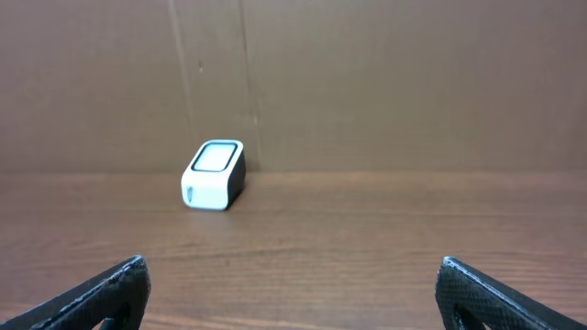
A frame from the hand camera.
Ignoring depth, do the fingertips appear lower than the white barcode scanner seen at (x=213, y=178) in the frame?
Yes.
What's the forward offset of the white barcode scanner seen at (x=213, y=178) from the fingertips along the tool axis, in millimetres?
Approximately 379mm.
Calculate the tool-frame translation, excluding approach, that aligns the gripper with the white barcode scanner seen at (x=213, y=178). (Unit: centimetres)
Left by 13.5cm, down by 16.3cm.
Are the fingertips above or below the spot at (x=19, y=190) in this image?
Below.
